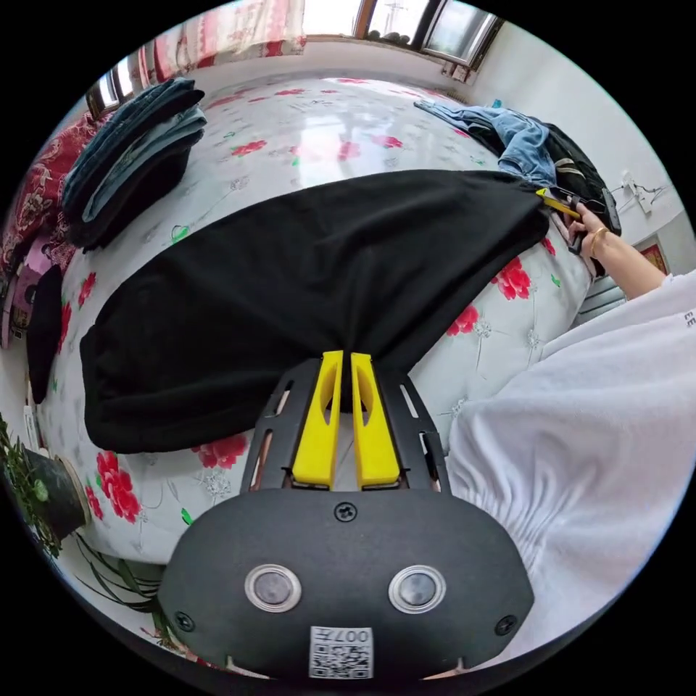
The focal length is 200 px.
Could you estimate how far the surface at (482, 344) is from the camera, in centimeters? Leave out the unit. 26.9
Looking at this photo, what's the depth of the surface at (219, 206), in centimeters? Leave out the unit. 27.1
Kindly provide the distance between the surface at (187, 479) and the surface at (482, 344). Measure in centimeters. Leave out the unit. 46.9
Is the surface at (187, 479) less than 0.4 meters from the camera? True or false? True
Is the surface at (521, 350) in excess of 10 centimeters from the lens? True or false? True
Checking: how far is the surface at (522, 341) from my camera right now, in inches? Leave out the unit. 11.0
